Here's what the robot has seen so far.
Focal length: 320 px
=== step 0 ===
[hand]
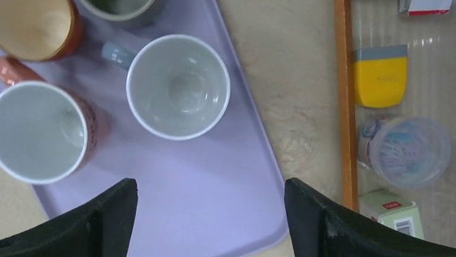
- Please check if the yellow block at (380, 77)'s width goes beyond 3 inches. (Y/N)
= N
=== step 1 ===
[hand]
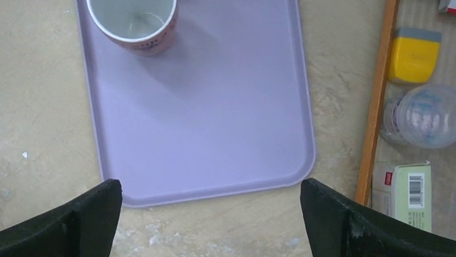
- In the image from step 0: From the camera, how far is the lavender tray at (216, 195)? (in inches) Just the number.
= 12.3
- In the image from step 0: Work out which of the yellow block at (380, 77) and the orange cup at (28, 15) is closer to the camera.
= orange cup
